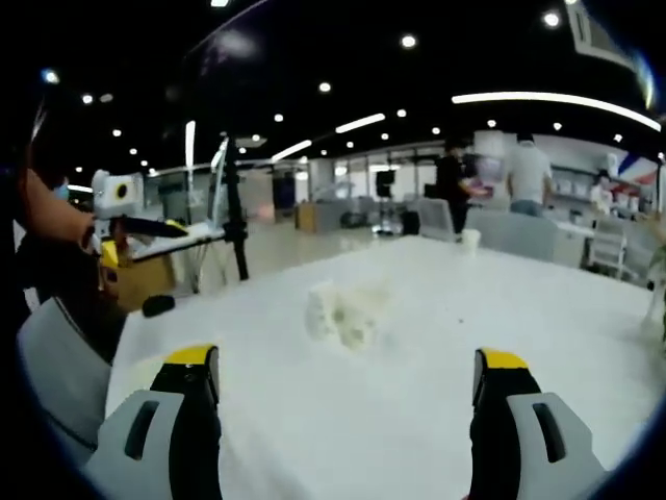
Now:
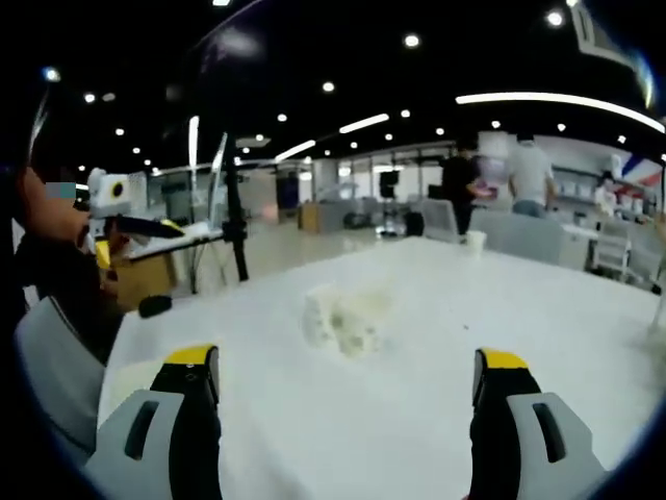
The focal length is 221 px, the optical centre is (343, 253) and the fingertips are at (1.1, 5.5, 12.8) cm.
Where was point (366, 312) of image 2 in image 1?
[366, 305]
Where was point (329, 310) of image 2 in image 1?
[332, 306]
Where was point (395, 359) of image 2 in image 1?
[395, 356]
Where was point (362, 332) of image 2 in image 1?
[362, 325]
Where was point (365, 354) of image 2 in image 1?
[366, 347]
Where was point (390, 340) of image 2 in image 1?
[390, 334]
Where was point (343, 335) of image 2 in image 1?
[345, 328]
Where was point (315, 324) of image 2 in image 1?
[318, 319]
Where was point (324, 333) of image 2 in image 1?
[326, 327]
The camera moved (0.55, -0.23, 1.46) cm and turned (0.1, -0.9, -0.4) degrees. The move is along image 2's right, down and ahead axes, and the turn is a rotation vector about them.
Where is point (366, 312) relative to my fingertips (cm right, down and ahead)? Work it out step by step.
In image 1: (366, 305)
Lens distortion: small
Corrected for the turn = (366, 305) rotated by (-0.1, 0.9, 0.4) degrees = (369, 306)
Disparity in y = 306 - 312 = -6 px, too small to triangulate
Depth by eye ≈ 27.0 cm
Right of the camera ≈ 2.8 cm
Down from the camera ≈ 7.4 cm
From the fingertips = (right, down, depth) - fingertips = (2.8, 7.4, 27.0) - (1.1, 5.5, 12.8) = (1.7, 1.9, 14.2) cm
Between the fingers? no
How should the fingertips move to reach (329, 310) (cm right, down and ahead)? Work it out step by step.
In image 1: (332, 306)
Lens distortion: small
Corrected for the turn = (332, 306) rotated by (-0.1, 0.9, 0.4) degrees = (335, 306)
Disparity in x = 335 - 329 = 6 px, too small to triangulate
Depth by eye ≈ 30.0 cm
Right of the camera ≈ -2.0 cm
Down from the camera ≈ 8.0 cm
From the fingertips = (right, down, depth) - fingertips = (-2.0, 8.0, 30.0) - (1.1, 5.5, 12.8) = (-3.1, 2.5, 17.2) cm
Between the fingers? no
